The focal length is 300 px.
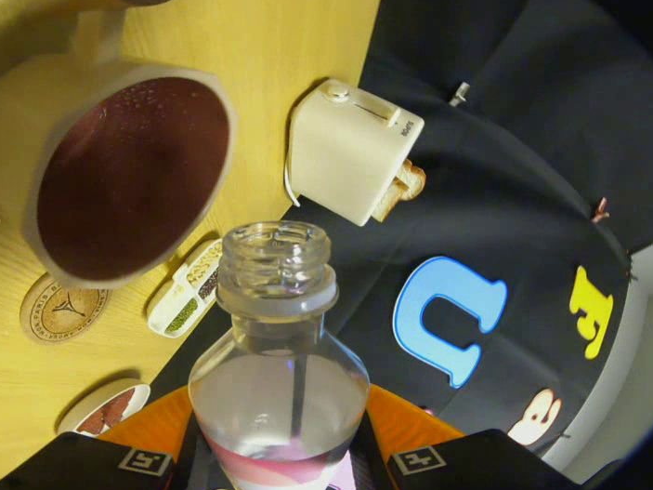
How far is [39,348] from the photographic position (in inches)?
5.64

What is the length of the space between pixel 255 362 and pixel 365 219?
1.372 ft

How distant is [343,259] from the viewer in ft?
2.28

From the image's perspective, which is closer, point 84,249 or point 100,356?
point 84,249

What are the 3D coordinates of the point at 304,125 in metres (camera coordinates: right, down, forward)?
(-0.024, -0.170, 0.353)

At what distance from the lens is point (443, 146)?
34.53 inches

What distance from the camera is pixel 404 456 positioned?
6.7cm

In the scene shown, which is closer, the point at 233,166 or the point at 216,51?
the point at 216,51

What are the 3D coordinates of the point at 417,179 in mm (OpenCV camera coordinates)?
(148, -119, 466)

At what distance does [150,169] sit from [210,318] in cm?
56.3

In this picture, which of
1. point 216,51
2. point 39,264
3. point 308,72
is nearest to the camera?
point 39,264

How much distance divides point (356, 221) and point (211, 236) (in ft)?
0.77

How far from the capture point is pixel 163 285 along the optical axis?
314mm

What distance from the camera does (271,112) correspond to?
32.3 cm

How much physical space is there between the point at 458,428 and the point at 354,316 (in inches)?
18.74

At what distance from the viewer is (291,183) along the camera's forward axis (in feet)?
1.64

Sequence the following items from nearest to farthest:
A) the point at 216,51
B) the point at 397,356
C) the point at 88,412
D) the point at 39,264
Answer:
the point at 39,264 < the point at 216,51 < the point at 88,412 < the point at 397,356

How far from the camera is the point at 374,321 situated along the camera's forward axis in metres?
0.66

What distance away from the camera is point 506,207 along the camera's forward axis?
2.774 feet

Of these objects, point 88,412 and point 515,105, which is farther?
point 515,105

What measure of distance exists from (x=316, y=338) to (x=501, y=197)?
974 mm

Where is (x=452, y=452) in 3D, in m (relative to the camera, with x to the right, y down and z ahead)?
(0.041, 0.069, 0.064)

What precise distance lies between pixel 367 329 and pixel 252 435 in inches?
23.88
